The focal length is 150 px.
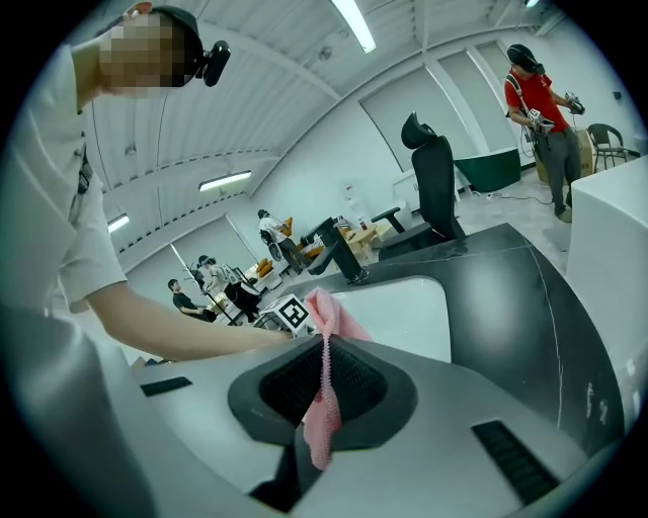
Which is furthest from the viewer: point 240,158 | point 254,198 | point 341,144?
point 254,198

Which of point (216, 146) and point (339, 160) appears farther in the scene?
point (339, 160)

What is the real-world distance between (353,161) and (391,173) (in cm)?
80.0

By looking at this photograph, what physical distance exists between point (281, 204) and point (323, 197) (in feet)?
4.191

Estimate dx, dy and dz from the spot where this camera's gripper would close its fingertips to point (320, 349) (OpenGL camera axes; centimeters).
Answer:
(0.2, -0.9, 0.9)

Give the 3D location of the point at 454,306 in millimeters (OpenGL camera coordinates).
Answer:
(188, -68, -183)

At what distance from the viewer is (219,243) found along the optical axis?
138.49 inches

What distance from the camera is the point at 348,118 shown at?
2384 millimetres

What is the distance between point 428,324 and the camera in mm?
198

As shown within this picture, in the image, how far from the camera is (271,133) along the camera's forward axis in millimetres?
2392

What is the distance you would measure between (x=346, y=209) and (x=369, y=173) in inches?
36.77

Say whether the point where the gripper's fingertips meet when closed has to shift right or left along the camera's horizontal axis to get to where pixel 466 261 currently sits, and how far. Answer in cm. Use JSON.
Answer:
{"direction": "right", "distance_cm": 26.3}

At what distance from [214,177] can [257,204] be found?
1808 mm

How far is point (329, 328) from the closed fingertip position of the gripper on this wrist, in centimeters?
0.9

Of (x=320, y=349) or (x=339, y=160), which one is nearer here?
(x=320, y=349)

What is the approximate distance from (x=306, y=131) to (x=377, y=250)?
9.474 feet

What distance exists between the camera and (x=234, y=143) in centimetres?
202.3

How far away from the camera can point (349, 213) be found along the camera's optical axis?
3.410 meters

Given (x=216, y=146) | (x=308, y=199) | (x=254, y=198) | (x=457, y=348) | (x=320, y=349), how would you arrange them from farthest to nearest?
(x=254, y=198), (x=308, y=199), (x=216, y=146), (x=457, y=348), (x=320, y=349)

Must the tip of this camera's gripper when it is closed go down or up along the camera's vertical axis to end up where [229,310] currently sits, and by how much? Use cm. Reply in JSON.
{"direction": "down", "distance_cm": 118.5}

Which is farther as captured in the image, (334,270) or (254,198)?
(254,198)

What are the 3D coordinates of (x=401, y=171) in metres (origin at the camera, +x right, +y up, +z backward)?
(1.443, 1.736, -2.563)

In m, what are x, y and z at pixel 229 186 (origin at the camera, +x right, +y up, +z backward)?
(-2.474, 1.867, -3.257)

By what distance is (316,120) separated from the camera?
8.146 feet

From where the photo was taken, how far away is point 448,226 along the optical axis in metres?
0.686

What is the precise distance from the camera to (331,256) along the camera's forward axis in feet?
1.085

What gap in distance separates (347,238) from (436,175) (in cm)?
152.0
